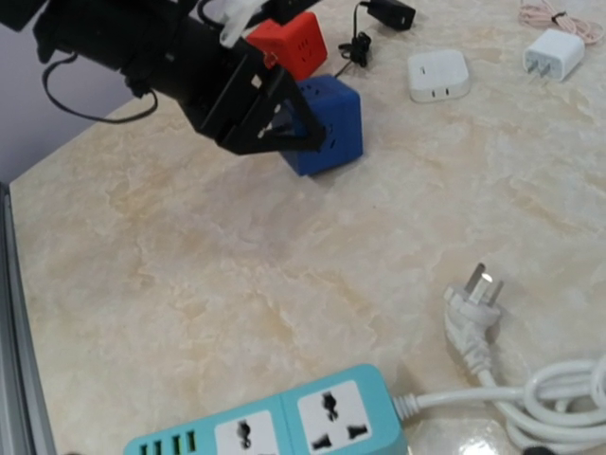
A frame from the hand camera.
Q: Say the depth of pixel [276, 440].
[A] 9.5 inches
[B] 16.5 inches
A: [A]
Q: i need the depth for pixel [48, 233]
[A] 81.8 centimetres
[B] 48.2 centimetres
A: [B]
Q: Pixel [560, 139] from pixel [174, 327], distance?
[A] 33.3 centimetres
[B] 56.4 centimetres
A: [A]
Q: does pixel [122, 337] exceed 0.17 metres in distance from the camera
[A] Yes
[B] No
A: [A]
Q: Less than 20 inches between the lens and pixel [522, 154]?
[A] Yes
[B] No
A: [A]
